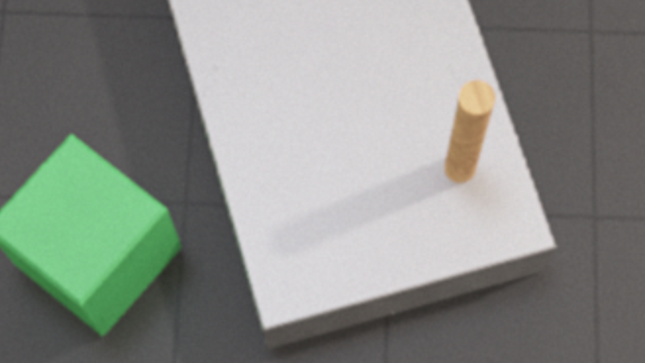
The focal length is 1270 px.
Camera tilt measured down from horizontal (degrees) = 69
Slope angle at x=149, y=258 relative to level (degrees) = 90
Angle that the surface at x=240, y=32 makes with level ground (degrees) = 0
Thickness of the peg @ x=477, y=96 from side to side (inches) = 0.3
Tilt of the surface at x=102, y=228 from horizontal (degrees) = 0
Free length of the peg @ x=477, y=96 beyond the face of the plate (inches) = 1.6
